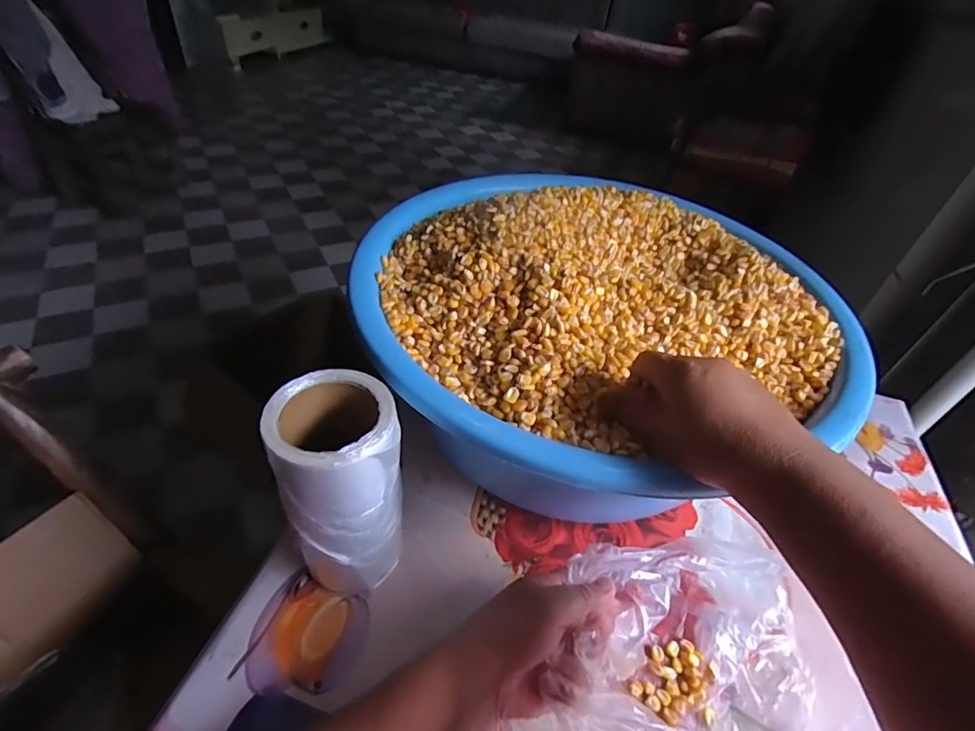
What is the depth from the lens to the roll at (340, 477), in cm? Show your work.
Edges: (311, 372), (378, 586)
True size across the line of sight ≈ 16.8 cm
Size in pixels = √((378 − 311)² + (586 − 372)²) = 224 px
Focal length ≈ 490 px
Distance = focal length × true size ÷ size in pixels = 490 × 16.8 ÷ 224 = 36.8 cm
